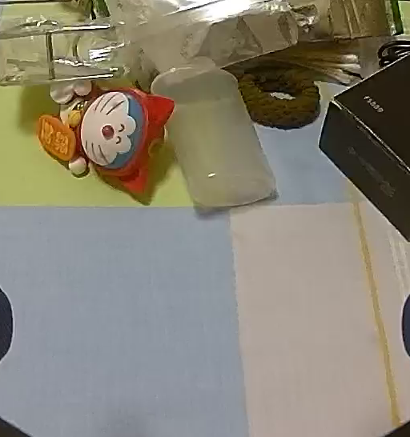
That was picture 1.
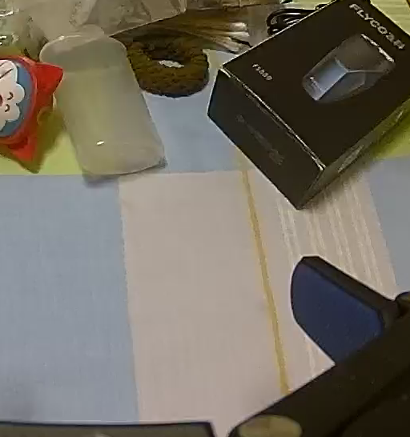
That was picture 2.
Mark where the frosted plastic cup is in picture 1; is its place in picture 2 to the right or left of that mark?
left

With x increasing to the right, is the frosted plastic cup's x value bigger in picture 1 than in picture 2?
yes

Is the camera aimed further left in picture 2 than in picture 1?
no

